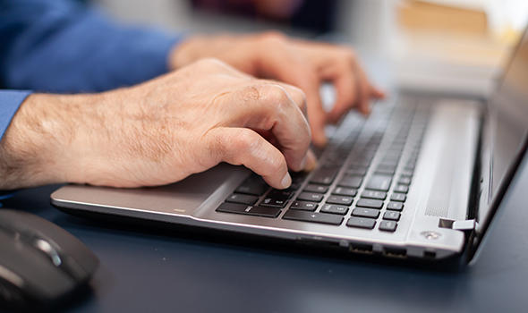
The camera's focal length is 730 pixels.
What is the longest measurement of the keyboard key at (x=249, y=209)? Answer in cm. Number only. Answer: 3
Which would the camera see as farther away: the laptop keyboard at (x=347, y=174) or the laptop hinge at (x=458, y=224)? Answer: laptop keyboard
